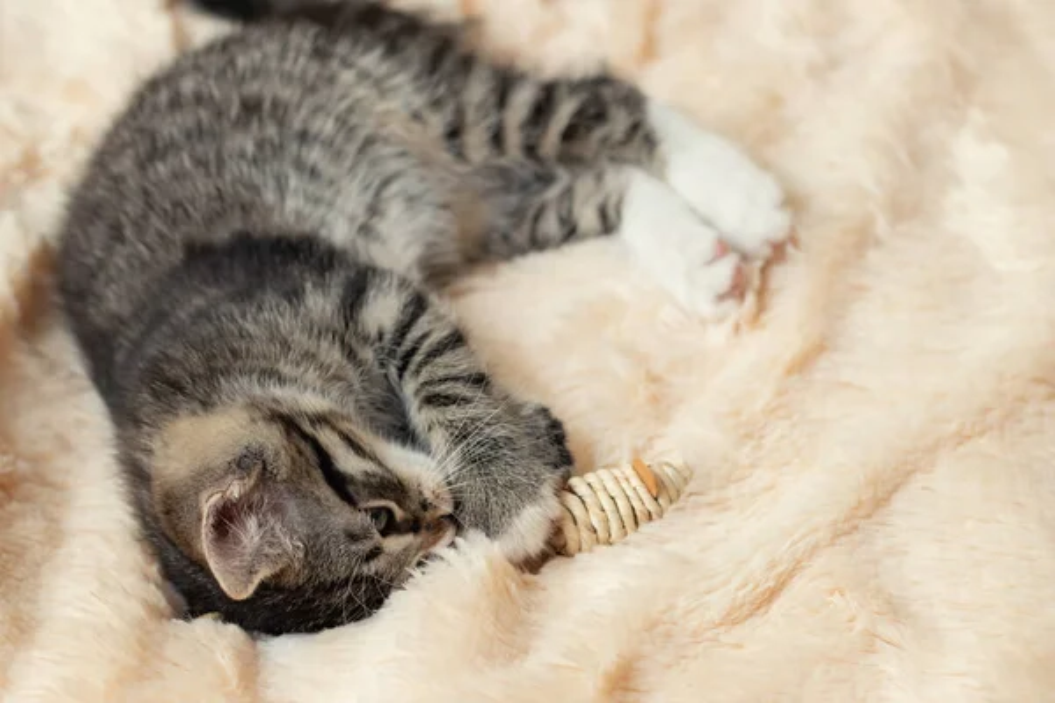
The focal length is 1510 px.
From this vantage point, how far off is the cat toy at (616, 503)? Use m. Approximately 0.402 m.
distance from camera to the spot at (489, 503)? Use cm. It's roughly 41.4 cm from the lens.
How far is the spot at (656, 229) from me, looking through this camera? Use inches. Somewhere near 19.1 in.
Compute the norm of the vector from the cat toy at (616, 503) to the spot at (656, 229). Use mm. My estimate is 117 mm.
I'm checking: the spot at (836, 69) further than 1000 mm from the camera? no
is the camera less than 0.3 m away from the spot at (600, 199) no
